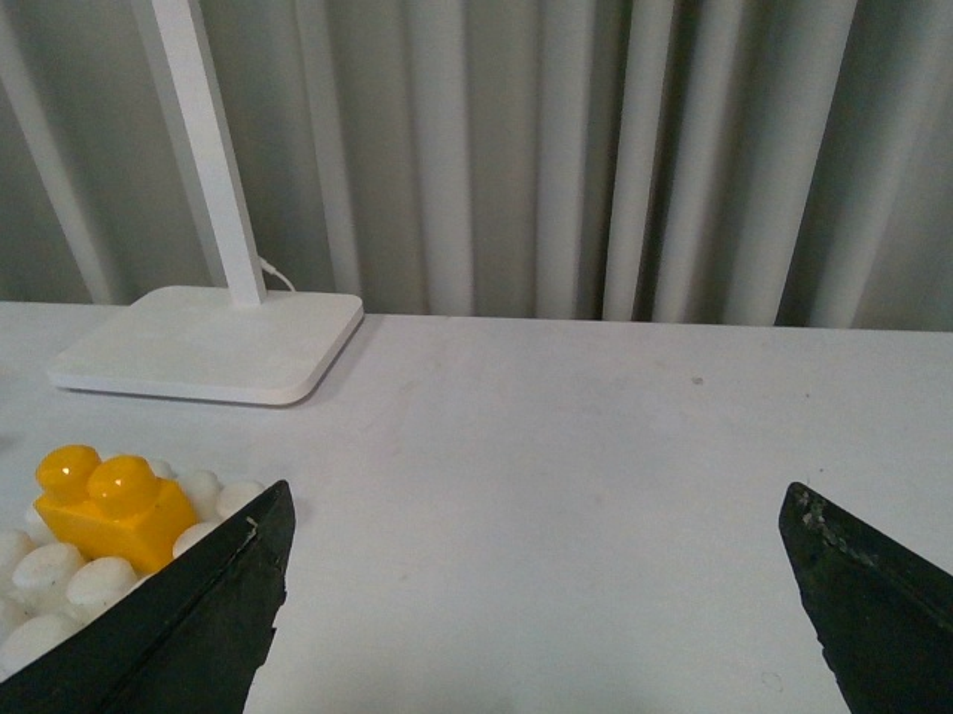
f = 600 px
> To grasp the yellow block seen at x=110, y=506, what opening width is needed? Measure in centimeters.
6.7 centimeters
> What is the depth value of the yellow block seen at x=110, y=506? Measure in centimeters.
24.9 centimeters
